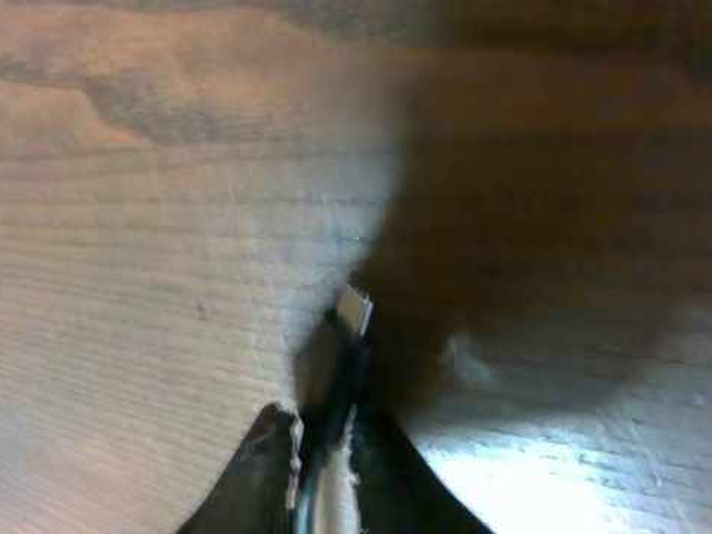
Operator: Check which of the point at 528,97 and the point at 408,319 is farther from the camera.
Options: the point at 408,319 | the point at 528,97
Robot: the point at 408,319
Operator: Check which of the point at 427,236 and the point at 217,411 is farther from the camera.
Options: the point at 427,236 | the point at 217,411
Robot: the point at 217,411
Operator: Check which of the point at 82,508 and the point at 212,137 is farther from the camera.
Options: the point at 212,137 | the point at 82,508
Robot: the point at 82,508
Operator: Length of the straight line joining the point at 528,97 and the point at 427,236?
Robot: 2.4 centimeters
Operator: Please report the distance between the lens and the point at 269,245.
Options: 8.7 centimeters | 12.8 centimeters | 5.9 centimeters | 4.0 centimeters
Robot: 8.7 centimeters
